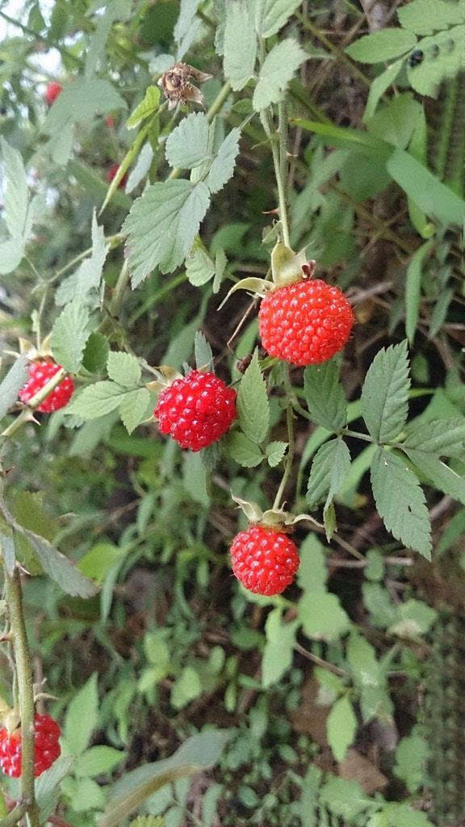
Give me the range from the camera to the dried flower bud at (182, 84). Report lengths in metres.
0.214
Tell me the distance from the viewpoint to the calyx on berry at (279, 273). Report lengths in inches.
7.8
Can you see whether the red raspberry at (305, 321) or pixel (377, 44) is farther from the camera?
pixel (377, 44)
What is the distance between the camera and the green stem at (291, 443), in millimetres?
202
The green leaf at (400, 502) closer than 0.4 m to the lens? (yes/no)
Yes.
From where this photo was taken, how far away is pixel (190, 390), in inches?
7.9
